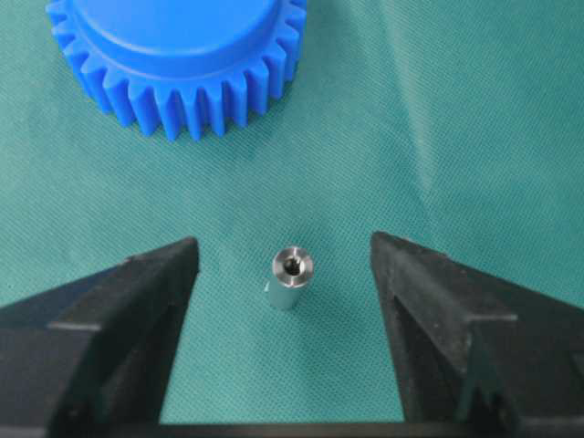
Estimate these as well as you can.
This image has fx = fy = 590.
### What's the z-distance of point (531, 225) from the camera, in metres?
approx. 0.214m

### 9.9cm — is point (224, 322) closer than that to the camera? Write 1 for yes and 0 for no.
0

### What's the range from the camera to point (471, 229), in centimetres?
approx. 21.3cm

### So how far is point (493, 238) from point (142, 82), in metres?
approx. 0.131m

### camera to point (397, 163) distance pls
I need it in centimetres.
approx. 22.0cm

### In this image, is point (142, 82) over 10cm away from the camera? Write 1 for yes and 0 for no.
1

